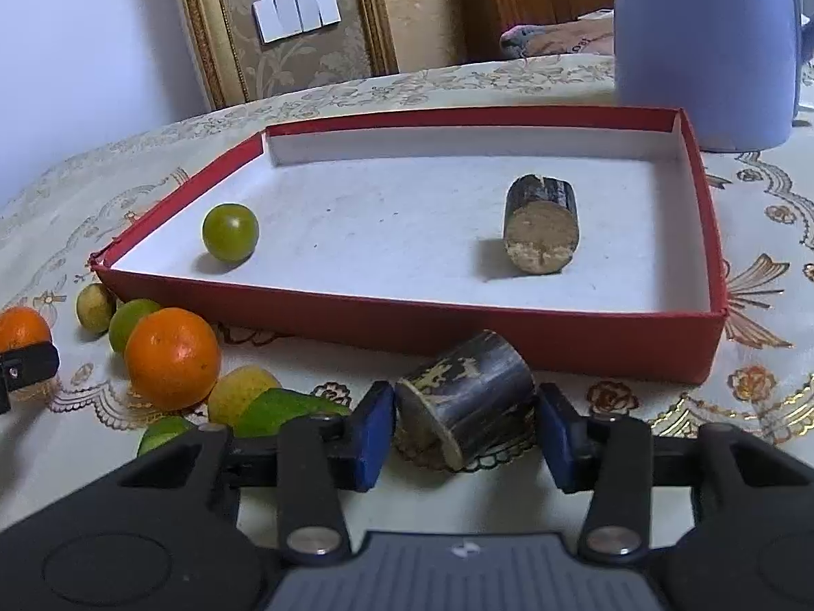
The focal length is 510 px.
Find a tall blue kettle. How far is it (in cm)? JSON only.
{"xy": [712, 37], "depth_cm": 28.6}
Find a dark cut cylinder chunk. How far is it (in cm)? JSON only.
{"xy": [540, 232], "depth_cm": 21.9}
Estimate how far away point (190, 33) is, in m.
0.779
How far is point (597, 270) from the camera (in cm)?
22.5
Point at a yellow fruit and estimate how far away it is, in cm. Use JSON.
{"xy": [95, 306], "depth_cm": 23.7}
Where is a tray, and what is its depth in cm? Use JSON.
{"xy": [381, 213], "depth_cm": 29.9}
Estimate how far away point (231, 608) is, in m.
0.042
